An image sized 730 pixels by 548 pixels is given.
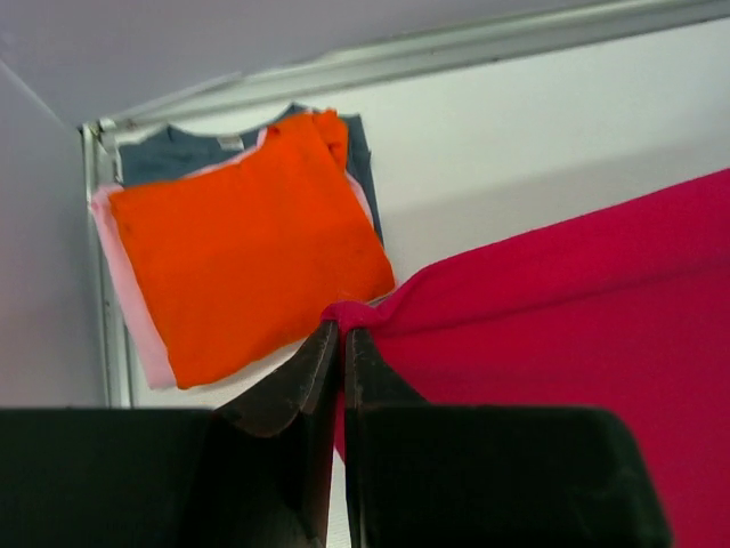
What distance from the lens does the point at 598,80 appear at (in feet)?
1.778

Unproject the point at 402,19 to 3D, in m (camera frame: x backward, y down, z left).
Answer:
(-0.510, -0.302, -0.048)

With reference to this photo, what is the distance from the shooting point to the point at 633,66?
0.546 m

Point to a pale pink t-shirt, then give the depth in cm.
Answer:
(123, 297), 42.0 cm

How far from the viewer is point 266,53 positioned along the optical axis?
51.2 centimetres

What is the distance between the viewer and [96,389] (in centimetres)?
47.2

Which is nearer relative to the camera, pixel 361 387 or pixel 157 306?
pixel 361 387

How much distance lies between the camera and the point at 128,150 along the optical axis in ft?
1.634

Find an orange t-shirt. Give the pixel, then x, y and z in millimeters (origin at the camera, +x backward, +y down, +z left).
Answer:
(251, 250), at (-415, -29, 101)

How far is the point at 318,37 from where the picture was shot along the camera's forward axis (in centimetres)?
50.7

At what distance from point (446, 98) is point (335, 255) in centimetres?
26.8

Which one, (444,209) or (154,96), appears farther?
(154,96)

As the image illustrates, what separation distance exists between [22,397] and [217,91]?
15.28 inches

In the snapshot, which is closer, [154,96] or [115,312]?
[115,312]

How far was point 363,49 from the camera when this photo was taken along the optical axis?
54.2 centimetres

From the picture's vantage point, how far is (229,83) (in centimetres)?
54.4

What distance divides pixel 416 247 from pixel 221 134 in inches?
10.42

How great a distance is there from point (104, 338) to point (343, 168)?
324mm

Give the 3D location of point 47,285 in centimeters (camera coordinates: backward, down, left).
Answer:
(-43.7, 0.4, 31.1)

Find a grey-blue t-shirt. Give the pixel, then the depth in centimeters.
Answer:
[171, 155], 49.6 centimeters
